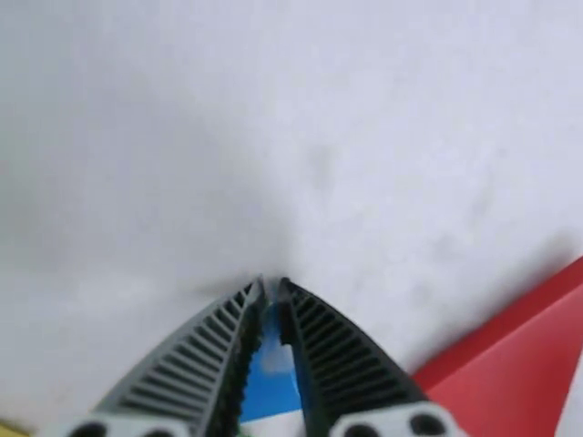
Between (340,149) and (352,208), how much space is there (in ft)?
0.054

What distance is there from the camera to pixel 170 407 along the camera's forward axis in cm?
8.1

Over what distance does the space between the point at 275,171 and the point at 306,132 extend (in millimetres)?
13

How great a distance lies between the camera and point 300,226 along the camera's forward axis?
11.5 cm

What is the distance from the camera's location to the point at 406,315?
4.92 inches

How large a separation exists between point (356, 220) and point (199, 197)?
0.044m

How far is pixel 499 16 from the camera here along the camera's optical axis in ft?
0.323

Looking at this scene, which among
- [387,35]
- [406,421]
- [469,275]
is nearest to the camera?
[406,421]

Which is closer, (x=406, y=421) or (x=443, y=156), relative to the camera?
(x=406, y=421)

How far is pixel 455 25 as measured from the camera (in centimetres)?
9.9

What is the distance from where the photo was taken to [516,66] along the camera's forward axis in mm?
103

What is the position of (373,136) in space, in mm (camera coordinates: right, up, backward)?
(22, 22, -107)

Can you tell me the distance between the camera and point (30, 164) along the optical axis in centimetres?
10.7

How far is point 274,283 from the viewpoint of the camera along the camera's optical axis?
12.0cm

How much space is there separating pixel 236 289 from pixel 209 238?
1.8 centimetres

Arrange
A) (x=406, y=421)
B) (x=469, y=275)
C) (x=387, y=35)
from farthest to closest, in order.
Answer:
(x=469, y=275)
(x=387, y=35)
(x=406, y=421)

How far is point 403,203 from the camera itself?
4.46 inches

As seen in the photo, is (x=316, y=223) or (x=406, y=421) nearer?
(x=406, y=421)

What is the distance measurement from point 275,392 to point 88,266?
6.8 cm

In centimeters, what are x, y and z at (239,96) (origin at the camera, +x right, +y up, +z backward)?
(-1.3, 3.1, -10.3)

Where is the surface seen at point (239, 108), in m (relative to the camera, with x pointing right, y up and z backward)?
(-0.013, 0.028, -0.104)

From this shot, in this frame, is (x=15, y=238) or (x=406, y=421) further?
(x=15, y=238)
